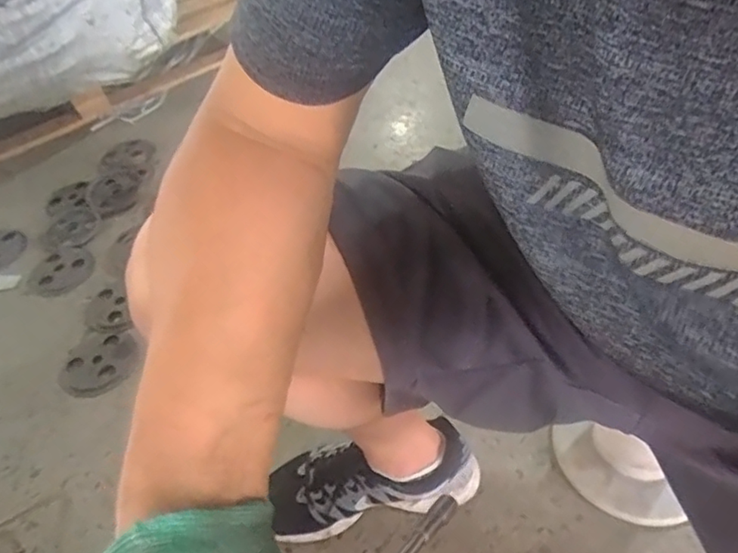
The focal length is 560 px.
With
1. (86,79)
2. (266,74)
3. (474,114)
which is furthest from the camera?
(86,79)

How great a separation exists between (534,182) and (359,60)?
0.11 meters

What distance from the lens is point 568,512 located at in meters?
0.70

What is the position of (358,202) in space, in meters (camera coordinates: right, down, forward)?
(-0.008, -0.057, 0.430)

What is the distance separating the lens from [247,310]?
0.929 feet

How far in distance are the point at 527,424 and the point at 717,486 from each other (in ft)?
0.48

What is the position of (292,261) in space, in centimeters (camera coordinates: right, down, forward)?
(-4.3, -0.8, 31.3)

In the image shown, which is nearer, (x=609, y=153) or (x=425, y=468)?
(x=609, y=153)

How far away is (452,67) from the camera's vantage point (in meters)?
0.25

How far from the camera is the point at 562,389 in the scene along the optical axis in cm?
46.2

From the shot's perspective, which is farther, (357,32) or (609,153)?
(357,32)

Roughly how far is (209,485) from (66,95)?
1382mm

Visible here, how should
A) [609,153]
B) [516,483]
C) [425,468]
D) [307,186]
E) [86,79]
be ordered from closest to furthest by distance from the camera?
[609,153]
[307,186]
[425,468]
[516,483]
[86,79]

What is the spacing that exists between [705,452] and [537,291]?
0.16 m

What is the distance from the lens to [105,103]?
1473mm

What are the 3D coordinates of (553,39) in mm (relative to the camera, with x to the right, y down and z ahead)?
(79, -101, 240)

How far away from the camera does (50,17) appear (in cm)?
111.4

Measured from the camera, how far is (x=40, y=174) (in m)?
1.35

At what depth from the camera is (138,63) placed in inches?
54.25

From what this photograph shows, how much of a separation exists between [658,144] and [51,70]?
137.4 centimetres

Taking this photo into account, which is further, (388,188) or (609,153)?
(388,188)

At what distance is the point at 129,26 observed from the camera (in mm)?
1268

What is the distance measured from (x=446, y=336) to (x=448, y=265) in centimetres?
5.6
